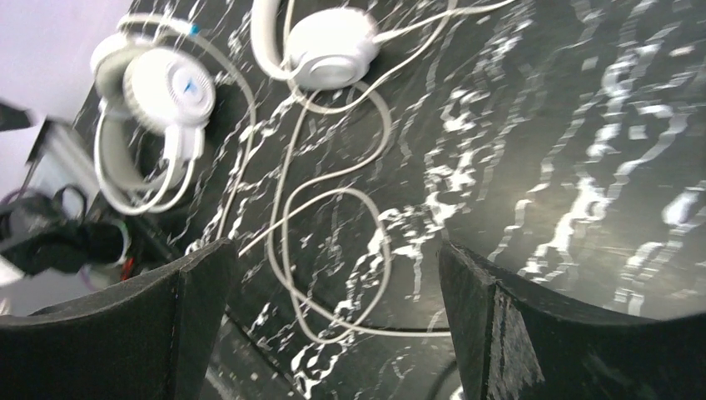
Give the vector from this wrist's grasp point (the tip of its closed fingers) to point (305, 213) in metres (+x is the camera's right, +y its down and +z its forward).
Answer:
(-0.046, -0.006, 0.253)

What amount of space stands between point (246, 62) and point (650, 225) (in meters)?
0.46

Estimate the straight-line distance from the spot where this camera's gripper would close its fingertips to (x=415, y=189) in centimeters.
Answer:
21.6

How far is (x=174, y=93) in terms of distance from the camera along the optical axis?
0.41 meters

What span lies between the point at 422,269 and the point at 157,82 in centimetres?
35.0

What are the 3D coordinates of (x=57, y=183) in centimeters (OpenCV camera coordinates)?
(-51.9, -3.5, 62.6)

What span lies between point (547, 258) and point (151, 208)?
19.19 inches

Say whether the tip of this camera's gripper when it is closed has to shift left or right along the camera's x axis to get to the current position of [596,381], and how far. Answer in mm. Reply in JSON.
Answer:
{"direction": "right", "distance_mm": 47}

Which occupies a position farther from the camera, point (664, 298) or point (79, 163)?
point (79, 163)

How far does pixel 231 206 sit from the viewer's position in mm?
449

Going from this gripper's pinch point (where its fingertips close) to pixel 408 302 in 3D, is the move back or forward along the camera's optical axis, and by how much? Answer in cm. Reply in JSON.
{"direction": "forward", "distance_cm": 19.4}

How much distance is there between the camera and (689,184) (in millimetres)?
264

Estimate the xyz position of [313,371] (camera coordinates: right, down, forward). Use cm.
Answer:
(-4.2, 17.6, 37.8)

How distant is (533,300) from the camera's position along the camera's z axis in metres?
0.08

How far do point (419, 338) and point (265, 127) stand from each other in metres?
0.29

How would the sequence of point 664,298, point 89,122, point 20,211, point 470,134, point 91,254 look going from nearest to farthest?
point 664,298 < point 470,134 < point 20,211 < point 91,254 < point 89,122

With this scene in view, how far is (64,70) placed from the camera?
2.039 feet

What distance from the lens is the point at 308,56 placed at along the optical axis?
340mm

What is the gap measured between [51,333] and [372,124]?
0.34m

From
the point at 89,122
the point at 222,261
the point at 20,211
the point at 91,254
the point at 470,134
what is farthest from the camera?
the point at 89,122

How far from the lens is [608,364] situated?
0.177ft

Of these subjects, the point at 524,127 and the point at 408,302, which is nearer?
the point at 524,127

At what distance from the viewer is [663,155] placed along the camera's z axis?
272 millimetres

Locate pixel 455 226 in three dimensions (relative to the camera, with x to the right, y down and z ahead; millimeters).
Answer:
(94, 21, 332)

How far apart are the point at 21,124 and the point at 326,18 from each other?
29.3 cm

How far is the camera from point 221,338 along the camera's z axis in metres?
0.44
